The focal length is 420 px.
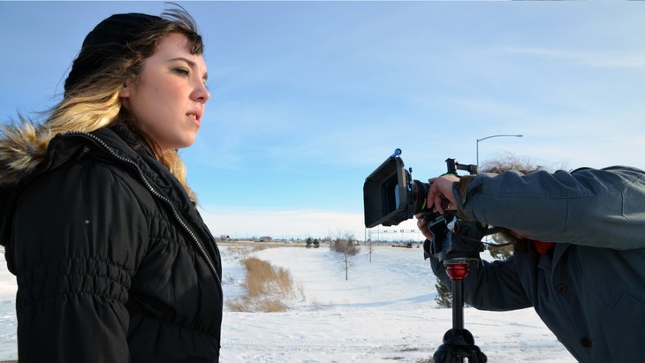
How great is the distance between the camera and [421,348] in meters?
5.18

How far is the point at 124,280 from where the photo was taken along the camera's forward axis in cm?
112

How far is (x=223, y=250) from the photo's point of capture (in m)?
49.5

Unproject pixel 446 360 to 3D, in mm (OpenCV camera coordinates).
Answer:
(614, 887, 2088)

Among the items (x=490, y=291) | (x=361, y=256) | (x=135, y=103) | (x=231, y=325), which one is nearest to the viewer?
(x=135, y=103)

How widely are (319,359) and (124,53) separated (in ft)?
13.5

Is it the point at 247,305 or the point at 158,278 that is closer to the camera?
the point at 158,278

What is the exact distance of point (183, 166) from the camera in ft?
7.52

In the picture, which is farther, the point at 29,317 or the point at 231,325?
the point at 231,325

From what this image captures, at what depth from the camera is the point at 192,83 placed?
1.64 m

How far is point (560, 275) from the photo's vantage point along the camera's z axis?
216 centimetres

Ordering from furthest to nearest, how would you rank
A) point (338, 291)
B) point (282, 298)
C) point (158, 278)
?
point (338, 291) → point (282, 298) → point (158, 278)

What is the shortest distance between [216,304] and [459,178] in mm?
1280

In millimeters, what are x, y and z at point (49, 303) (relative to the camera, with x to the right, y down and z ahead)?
(-642, 286, 991)

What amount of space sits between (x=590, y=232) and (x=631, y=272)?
360mm

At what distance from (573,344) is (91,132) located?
7.65 feet

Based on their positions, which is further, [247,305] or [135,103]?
[247,305]

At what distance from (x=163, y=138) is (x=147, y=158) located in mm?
226

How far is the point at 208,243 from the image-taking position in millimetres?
1472

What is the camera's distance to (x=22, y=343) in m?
0.99

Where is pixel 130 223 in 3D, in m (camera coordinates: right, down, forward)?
(-0.53, 0.12, 1.16)

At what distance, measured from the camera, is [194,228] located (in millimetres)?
1426

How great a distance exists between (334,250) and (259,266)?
63.4ft
